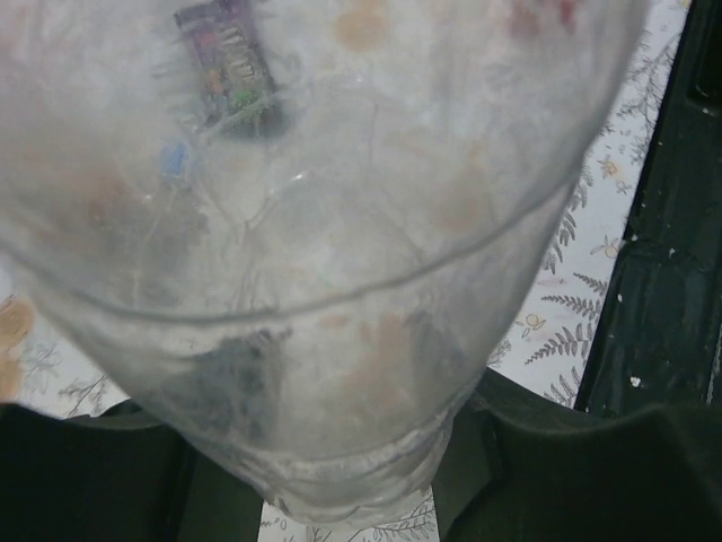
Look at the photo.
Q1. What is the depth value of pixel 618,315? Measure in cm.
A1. Estimated at 27.9 cm.

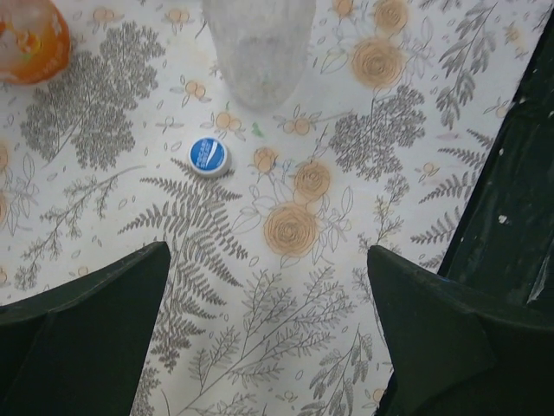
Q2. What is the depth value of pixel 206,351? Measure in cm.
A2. Estimated at 25.0 cm.

